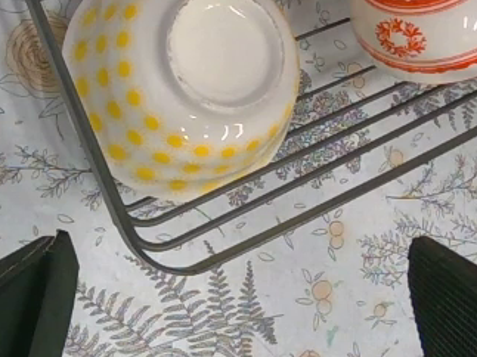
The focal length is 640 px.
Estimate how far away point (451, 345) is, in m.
0.117
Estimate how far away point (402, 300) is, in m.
0.391
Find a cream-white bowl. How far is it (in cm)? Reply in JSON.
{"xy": [458, 0], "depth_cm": 28.5}
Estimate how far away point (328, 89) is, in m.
0.377
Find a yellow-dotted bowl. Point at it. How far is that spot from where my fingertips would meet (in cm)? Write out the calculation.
Where the fingertips would meet: pixel (237, 243), depth: about 14.9 cm
Yellow-dotted bowl: pixel (180, 44), depth: about 26.1 cm
Ahead = object depth - fingertip depth = 26.1 - 14.9 = 11.2 cm
Right of the fingertips: about -2.5 cm
Down from the fingertips: about -6.7 cm
Total distance = sqrt(ahead^2 + right^2 + down^2) = sqrt(11.2^2 + (-2.5)^2 + (-6.7)^2) = 13.3 cm
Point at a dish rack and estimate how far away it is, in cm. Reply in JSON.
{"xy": [328, 145], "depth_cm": 37.5}
